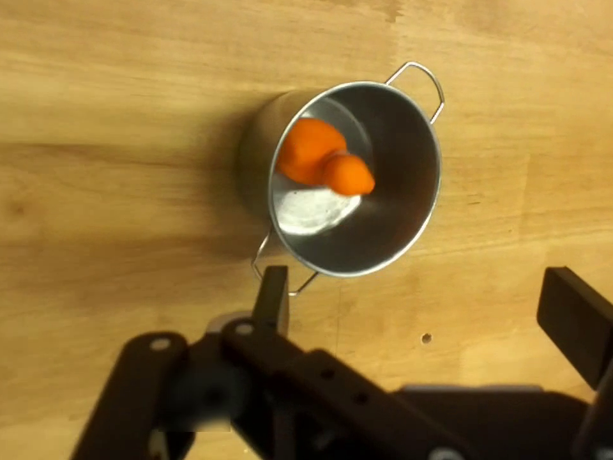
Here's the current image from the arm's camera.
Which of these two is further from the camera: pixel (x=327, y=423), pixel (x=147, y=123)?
pixel (x=147, y=123)
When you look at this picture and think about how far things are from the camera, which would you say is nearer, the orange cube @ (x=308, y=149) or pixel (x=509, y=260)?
the orange cube @ (x=308, y=149)
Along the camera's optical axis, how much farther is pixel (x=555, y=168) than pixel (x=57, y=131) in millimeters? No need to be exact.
about 133 mm
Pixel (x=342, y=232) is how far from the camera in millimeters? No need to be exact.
about 286 mm
